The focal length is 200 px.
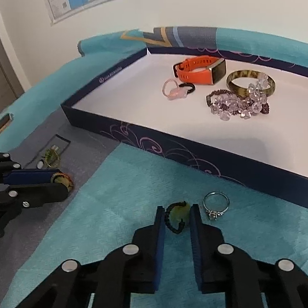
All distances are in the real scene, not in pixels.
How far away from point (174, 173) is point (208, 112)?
0.08 m

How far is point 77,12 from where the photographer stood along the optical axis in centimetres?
46.6

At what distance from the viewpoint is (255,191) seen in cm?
12.5

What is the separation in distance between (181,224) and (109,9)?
0.52 meters

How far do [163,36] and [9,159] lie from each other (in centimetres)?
35.5

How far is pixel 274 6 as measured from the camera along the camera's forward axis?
20.9 centimetres

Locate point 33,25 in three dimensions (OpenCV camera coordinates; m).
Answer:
(-0.567, -0.587, 0.640)

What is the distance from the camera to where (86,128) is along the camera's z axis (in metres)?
0.22

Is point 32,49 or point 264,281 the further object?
point 32,49

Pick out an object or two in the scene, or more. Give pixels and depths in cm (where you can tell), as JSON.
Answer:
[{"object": "dark blue tray", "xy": [239, 166], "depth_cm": 11.8}, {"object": "black band", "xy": [179, 216]}, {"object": "silver ring", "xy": [217, 203]}]

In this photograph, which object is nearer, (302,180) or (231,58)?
(302,180)

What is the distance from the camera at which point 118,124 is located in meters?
0.17

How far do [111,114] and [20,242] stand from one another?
0.17 meters

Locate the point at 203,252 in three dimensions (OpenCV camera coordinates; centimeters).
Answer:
(2.0, 4.2, 7.4)

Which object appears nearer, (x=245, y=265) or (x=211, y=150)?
(x=245, y=265)

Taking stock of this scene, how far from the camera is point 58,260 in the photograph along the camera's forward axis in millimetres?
123

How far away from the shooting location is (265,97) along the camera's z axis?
0.17m

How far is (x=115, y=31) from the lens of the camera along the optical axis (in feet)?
1.46
